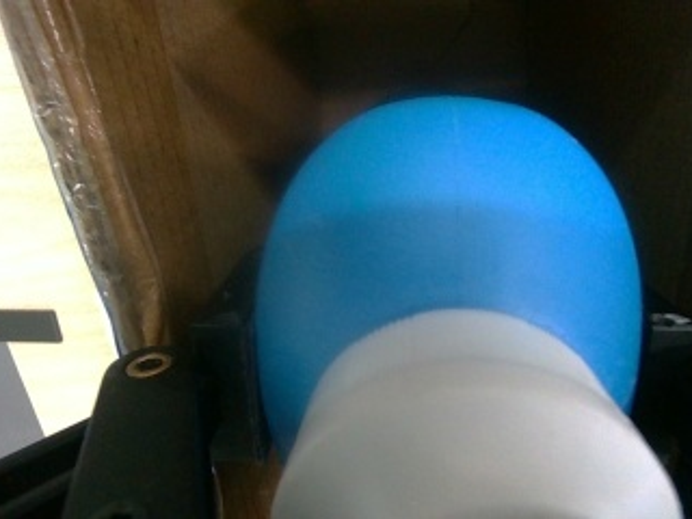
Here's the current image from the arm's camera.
Input: Depth reading at the blue bulb at pixel (448, 249)?
Output: Estimated at 7.0 centimetres.
Input: Calculate the distance from pixel (390, 65) to pixel (394, 202).
Output: 15.0 centimetres or so.
Input: what depth is pixel (394, 202) at
Output: Close to 7.2 centimetres.
Input: Guess how far pixel (613, 295) is from the lens.
Output: Estimated at 7.4 centimetres.
